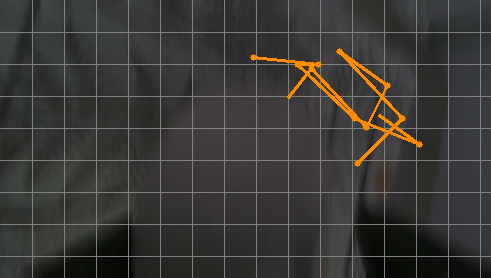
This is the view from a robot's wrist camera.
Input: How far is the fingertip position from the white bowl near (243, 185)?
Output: Approximately 2.6 centimetres
